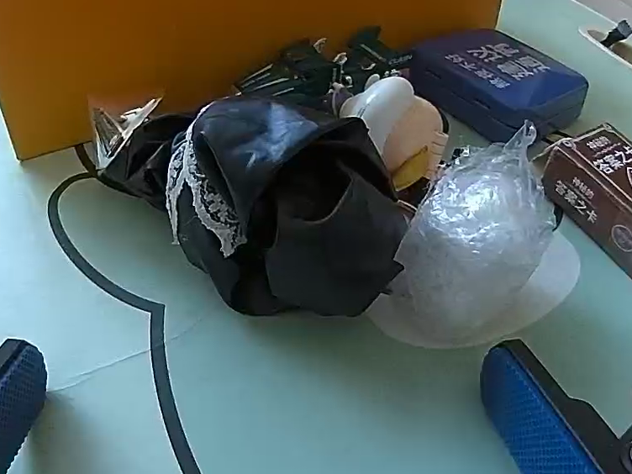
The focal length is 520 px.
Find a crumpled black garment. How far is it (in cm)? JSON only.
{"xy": [297, 208], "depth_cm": 10.7}
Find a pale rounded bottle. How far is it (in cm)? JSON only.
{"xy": [386, 102], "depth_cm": 14.8}
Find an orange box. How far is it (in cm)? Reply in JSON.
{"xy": [230, 6], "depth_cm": 17.2}
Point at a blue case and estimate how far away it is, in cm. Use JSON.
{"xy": [499, 81], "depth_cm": 18.6}
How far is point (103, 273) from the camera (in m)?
0.141
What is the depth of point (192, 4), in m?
0.167
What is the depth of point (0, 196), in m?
0.167
